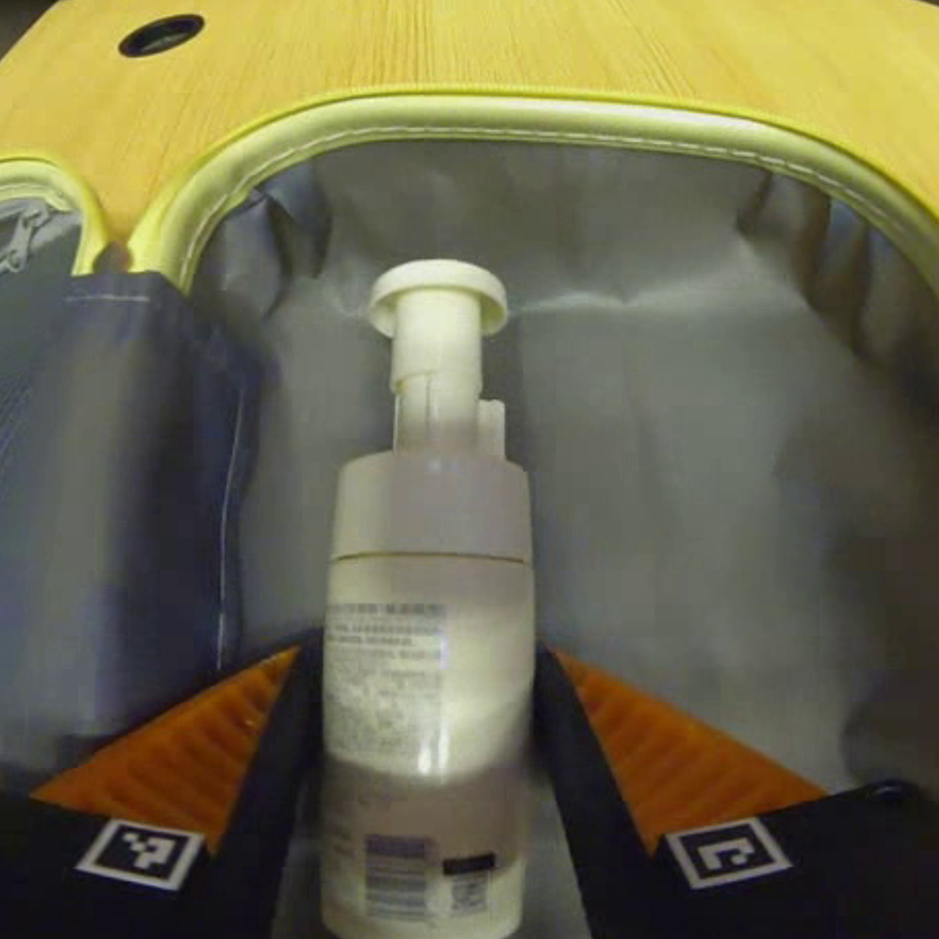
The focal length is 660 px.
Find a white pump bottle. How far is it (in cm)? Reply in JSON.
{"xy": [429, 616], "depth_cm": 11.9}
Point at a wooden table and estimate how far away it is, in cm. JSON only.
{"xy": [672, 29], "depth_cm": 31.4}
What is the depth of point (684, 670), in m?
0.15
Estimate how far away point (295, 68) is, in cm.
30.8
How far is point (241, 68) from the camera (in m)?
0.31
